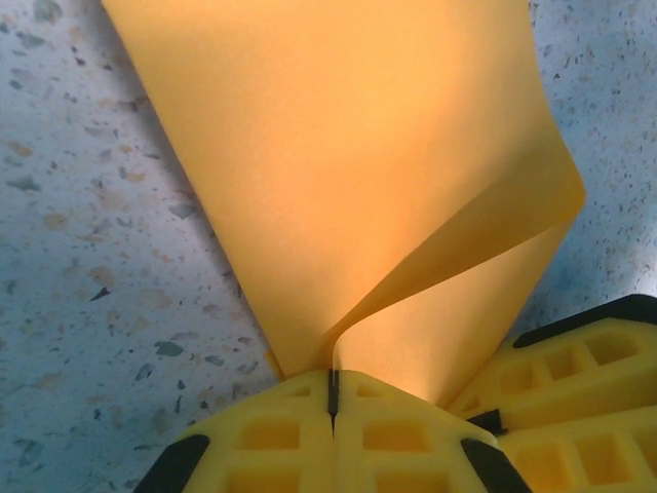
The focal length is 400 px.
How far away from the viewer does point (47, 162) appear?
62mm

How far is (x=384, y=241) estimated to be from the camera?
93mm

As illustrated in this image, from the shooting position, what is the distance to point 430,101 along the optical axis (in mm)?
91

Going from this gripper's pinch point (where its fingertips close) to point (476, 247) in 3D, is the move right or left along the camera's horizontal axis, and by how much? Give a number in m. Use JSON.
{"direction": "right", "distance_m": 0.038}

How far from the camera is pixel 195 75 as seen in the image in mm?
67

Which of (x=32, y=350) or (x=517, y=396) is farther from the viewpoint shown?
(x=517, y=396)

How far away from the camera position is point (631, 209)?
0.147 m

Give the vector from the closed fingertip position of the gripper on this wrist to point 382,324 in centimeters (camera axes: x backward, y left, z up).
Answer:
(-0.1, -1.1, 1.6)

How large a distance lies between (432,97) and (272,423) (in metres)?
0.077

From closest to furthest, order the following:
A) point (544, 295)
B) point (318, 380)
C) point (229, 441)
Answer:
point (229, 441) → point (318, 380) → point (544, 295)

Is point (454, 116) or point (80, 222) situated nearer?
point (80, 222)

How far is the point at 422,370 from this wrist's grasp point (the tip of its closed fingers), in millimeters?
25

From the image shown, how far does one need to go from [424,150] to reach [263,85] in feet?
0.133

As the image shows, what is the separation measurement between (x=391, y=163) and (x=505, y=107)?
0.039m

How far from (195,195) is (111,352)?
32mm

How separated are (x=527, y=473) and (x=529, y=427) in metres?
0.012

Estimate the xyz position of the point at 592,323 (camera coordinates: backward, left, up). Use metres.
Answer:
(-0.107, -0.071, -0.021)

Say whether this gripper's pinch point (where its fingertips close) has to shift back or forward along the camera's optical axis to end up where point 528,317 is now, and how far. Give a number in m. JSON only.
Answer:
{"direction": "forward", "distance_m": 0.036}

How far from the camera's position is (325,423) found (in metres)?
0.067

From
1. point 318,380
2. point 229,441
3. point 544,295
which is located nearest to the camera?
point 229,441

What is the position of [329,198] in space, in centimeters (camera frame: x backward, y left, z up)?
(-8.3, 0.0, 1.0)

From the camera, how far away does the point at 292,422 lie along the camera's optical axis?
0.070 metres

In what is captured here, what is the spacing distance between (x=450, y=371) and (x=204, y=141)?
84 mm

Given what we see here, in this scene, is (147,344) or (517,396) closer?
(147,344)

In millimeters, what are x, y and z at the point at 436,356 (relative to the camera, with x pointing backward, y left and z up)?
(-104, -28, -29)

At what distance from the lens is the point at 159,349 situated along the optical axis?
0.246ft

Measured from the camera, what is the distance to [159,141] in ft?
0.225
